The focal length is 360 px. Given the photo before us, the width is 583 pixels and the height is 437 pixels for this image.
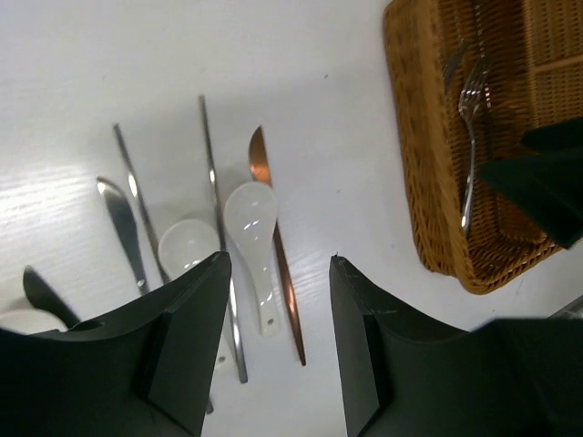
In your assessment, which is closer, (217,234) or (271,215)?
(217,234)

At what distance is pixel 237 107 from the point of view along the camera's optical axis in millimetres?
272

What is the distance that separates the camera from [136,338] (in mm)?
64

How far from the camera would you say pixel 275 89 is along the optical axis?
28.3 cm

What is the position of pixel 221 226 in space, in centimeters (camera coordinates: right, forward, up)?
(-5.4, 27.7, -0.3)

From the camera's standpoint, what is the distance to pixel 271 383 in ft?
1.032

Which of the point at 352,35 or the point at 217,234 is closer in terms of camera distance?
the point at 217,234

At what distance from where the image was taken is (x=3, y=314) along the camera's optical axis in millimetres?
205

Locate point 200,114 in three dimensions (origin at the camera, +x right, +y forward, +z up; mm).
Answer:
(-66, 260, 78)

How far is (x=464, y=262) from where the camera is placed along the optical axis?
12.32 inches

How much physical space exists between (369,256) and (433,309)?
0.114 metres

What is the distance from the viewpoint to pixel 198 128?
0.261 m

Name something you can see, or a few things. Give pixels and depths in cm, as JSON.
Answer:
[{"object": "silver stick", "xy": [217, 205], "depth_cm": 27.4}, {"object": "white spoon", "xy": [251, 218], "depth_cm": 27.2}, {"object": "tray", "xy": [428, 164], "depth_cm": 31.1}, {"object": "brown stick", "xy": [285, 274], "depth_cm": 30.4}]

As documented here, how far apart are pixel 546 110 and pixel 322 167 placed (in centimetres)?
31.8

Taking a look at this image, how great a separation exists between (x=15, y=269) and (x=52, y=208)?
0.045 metres

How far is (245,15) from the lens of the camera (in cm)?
26.5

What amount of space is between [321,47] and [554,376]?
30.8 centimetres

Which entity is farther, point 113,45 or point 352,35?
point 352,35
